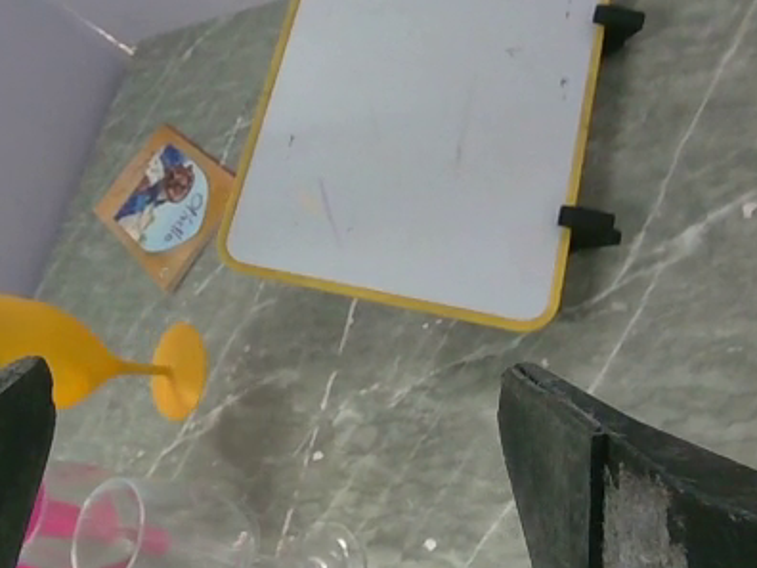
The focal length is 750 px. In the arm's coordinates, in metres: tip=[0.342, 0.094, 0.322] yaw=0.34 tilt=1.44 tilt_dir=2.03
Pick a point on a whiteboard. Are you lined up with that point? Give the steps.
Whiteboard: at (408, 176)
Where the gripper would land, going straight down: (717, 563)
Gap right in the image ≈ -0.105 m
Gap up in the image ≈ 0.232 m
Image right, in the arm's axes = (cos(yaw), sin(yaw)) = (cos(0.34), sin(0.34)) = (0.943, 0.333)
Image up, in the arm's axes = (-sin(yaw), cos(yaw)) = (-0.333, 0.943)
Move = gap right * image right + gap up * image up = -0.105 * (0.943, 0.333) + 0.232 * (-0.333, 0.943) = (-0.176, 0.184) m
Goal = tip + move = (0.342, 0.094) + (-0.176, 0.184) = (0.166, 0.278) m
Length of the move = sqrt((-0.176)^2 + 0.184^2) = 0.255 m
Lined up (within 0.02 m)? 0.255 >= 0.02, so no
